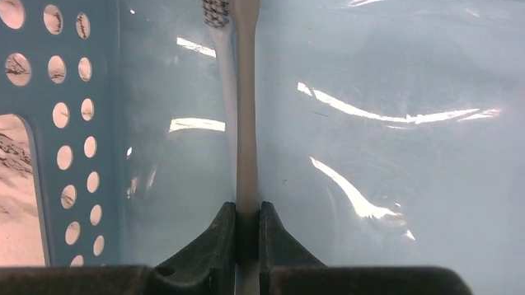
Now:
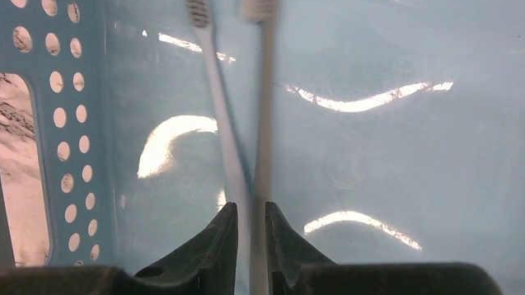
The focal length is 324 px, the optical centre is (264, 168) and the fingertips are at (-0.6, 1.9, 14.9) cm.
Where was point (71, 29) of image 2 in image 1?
[79, 47]
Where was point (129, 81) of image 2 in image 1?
[142, 102]
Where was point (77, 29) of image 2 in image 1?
[87, 46]
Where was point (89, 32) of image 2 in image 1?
[101, 48]
